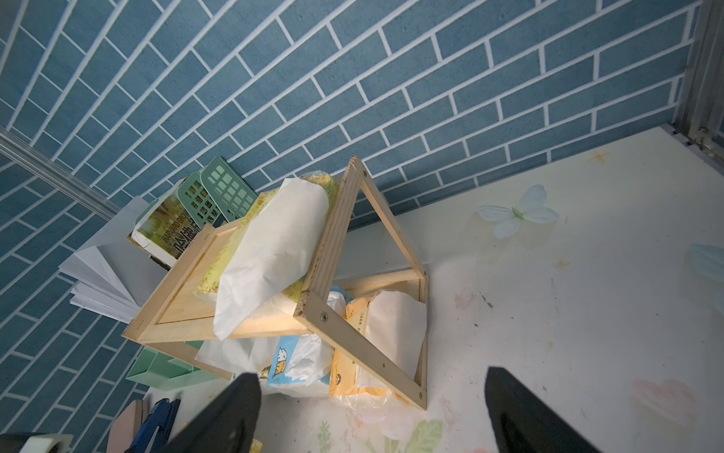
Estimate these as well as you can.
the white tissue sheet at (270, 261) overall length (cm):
13.0
